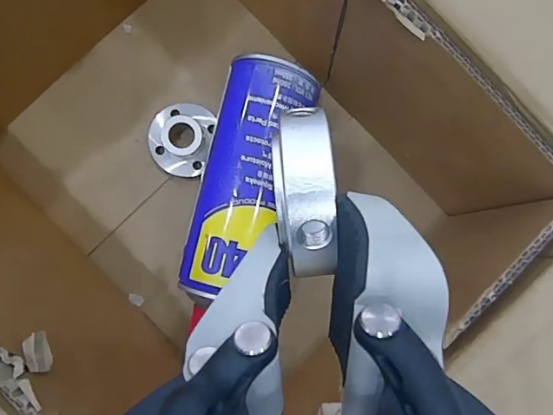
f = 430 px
I need to know which of the can at (236, 207) and the silver metal flange at (306, 191) is farther from the camera.
A) the can B) the silver metal flange
-> A
Give an estimate of the overall length of the silver metal flange at (306, 191).
A) 0.013 metres B) 0.047 metres C) 0.025 metres
-> B
The silver metal flange at (306, 191) width? In m, please.
-> 0.016 metres
